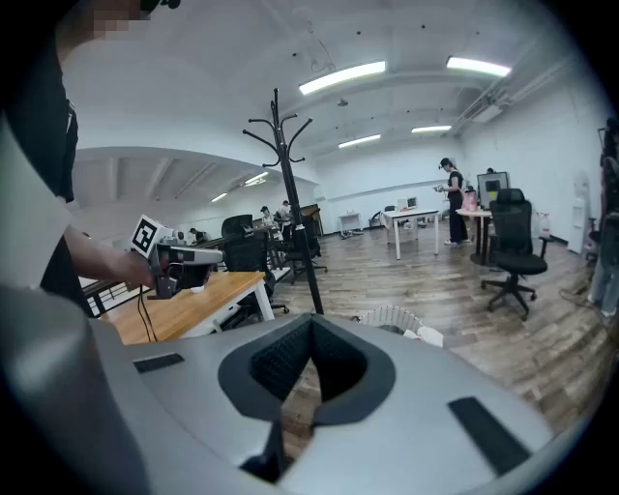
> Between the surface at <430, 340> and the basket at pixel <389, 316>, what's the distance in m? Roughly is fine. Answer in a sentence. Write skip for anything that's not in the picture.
distance from the surface at <430, 340> to the basket at pixel <389, 316> is roughly 0.4 m
